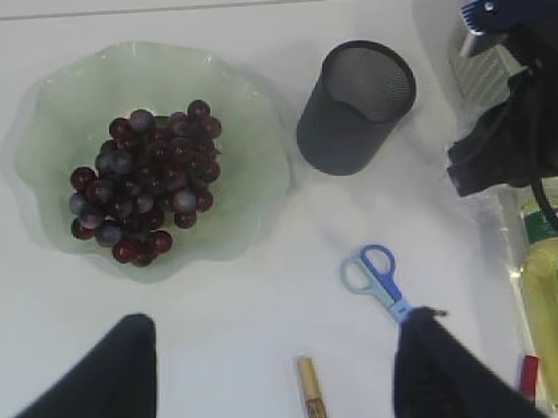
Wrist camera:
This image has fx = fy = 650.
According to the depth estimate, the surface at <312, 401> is 53.1 cm from the camera.
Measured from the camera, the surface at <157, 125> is 50.6 cm away.
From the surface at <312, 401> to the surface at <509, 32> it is 31.3 cm.
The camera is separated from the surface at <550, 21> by 41.5 cm.
